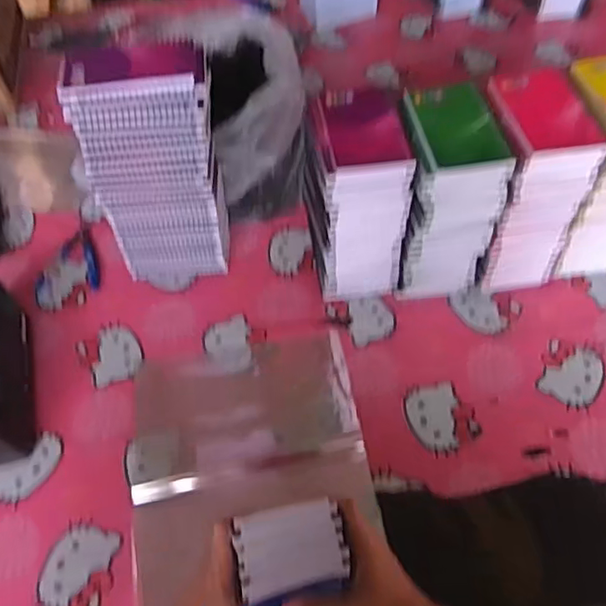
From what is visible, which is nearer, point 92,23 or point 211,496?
point 211,496

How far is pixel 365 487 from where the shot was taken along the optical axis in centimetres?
60.1

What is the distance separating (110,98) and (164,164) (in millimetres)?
91

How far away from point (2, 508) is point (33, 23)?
0.971 meters

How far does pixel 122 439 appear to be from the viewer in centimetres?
64.3

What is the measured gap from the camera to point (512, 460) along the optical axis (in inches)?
23.71

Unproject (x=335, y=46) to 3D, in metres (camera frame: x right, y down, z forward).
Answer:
(0.065, -0.504, 1.099)

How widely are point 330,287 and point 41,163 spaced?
2.212ft

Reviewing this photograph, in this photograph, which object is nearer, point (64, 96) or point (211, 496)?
point (64, 96)

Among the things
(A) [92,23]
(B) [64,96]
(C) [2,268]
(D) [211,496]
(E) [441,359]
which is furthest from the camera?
(A) [92,23]

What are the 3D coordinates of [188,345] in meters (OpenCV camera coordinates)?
(-0.145, 0.054, 0.708)

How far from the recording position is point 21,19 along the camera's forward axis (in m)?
1.130

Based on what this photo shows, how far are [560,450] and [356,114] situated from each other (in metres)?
0.428

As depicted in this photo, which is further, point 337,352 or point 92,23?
point 92,23

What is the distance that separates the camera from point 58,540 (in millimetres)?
581

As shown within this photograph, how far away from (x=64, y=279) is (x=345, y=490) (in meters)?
0.474

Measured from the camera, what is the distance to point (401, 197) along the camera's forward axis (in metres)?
0.593

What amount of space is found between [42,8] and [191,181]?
2.037 metres

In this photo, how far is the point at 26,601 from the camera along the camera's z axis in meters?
0.551

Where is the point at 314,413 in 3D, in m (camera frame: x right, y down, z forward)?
(0.013, 0.129, 0.654)

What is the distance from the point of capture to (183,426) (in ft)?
2.138

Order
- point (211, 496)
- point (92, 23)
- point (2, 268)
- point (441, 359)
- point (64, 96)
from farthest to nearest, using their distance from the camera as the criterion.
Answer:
point (92, 23), point (2, 268), point (441, 359), point (211, 496), point (64, 96)

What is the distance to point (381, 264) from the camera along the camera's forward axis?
2.287 ft
